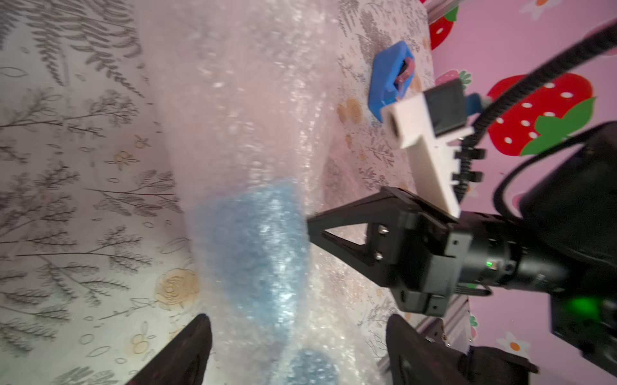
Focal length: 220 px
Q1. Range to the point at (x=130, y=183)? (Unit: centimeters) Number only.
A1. 16.1

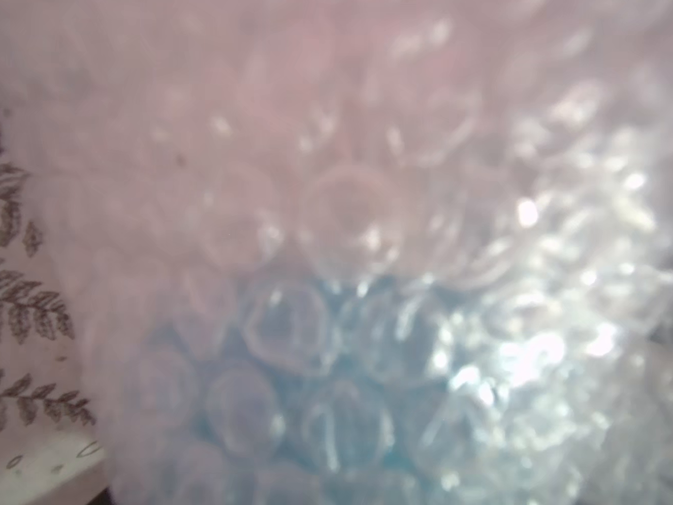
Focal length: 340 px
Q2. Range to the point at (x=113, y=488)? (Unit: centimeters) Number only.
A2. 7.2

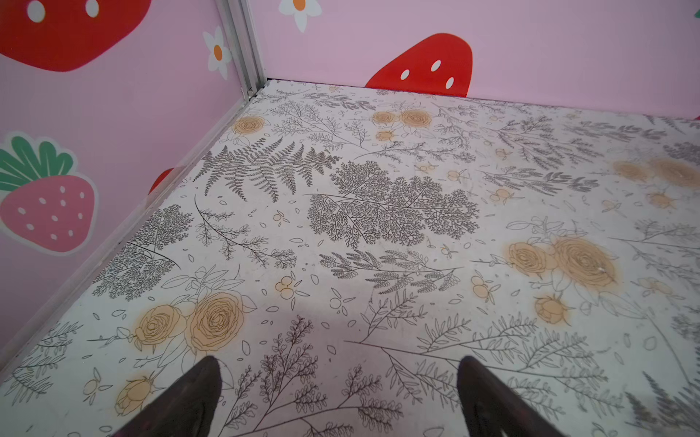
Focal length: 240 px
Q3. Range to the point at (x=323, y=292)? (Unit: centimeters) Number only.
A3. 18.0

